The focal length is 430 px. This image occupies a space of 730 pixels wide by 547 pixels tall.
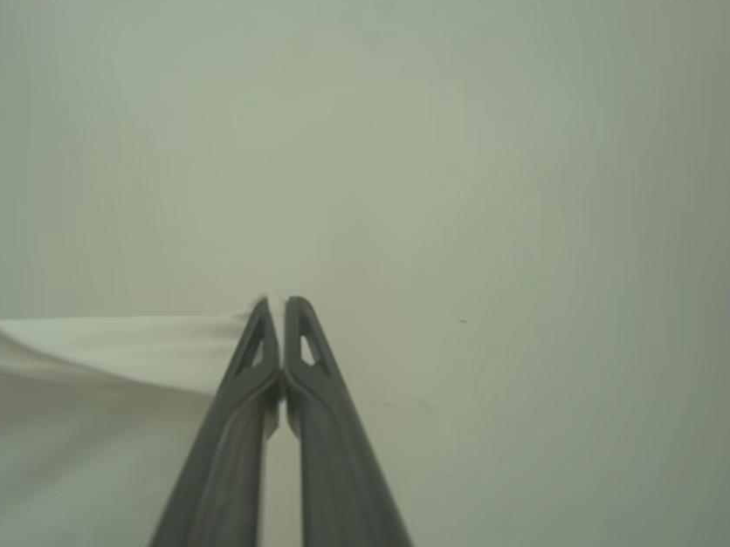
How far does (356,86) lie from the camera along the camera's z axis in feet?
1.473

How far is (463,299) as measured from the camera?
41.8cm

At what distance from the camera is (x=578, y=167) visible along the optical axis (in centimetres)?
43.4

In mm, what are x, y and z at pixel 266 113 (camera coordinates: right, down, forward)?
(-101, -166, 443)

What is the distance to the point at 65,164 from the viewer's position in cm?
42.3

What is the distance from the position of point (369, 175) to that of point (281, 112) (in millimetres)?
115

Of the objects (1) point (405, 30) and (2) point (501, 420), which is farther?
(1) point (405, 30)

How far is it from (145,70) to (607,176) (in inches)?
18.82

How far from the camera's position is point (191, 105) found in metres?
0.439

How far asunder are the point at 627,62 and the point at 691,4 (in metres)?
0.094

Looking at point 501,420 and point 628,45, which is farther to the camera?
point 628,45

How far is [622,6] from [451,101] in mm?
201

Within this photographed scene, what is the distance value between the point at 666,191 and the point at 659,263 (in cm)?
7.1

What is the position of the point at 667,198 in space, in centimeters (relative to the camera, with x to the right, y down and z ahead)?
(28.1, -6.9, 43.7)

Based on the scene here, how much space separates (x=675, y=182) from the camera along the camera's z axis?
439mm

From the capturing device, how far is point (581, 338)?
40.5cm

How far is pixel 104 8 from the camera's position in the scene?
1.471ft

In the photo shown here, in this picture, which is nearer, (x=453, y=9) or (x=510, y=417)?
(x=510, y=417)

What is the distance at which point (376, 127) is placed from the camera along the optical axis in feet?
1.451

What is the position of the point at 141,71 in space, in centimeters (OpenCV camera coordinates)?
(-24.0, -21.9, 44.0)

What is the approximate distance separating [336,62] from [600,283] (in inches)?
13.24
